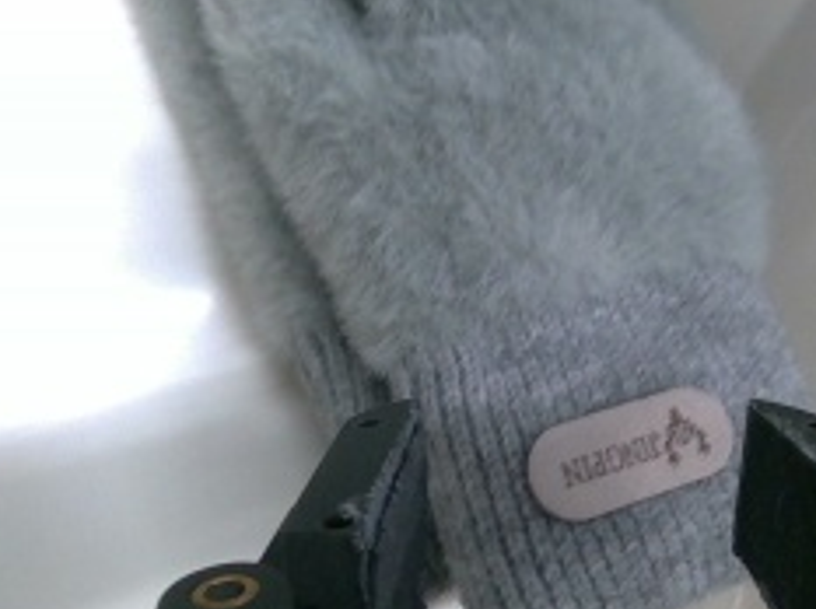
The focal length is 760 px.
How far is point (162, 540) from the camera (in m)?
0.16
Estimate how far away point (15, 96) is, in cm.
16.4
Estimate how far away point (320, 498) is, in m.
0.08
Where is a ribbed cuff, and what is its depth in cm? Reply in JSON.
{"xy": [600, 519], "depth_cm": 14.0}
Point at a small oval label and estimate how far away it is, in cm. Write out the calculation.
Position in the image: (632, 460)
Opposite edges: (530, 486), (729, 420)
Size in pixels = √((729 − 530)² + (486 − 420)²) = 210 px
Real size ≈ 4.1 cm
Depth = focal length × real size / size in pixels = 760 × 4.1 / 210 = 14.8 cm
